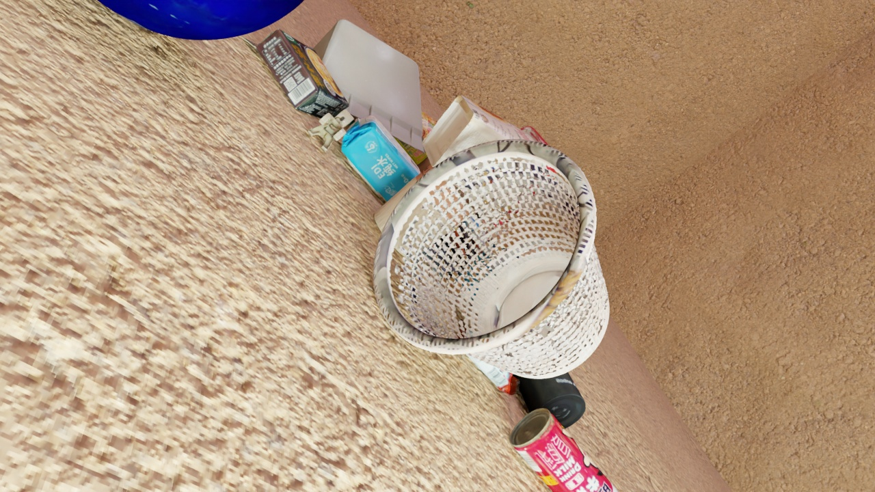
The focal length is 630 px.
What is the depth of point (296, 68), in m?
0.847
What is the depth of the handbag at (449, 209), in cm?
105.2
